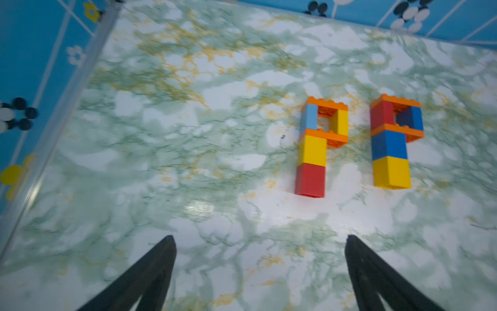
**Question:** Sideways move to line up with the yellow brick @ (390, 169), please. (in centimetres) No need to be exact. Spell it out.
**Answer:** Right: nineteen centimetres.

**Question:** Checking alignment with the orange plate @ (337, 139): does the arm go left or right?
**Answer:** Right.

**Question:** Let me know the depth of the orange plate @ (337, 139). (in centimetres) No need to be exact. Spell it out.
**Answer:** Twenty-five centimetres.

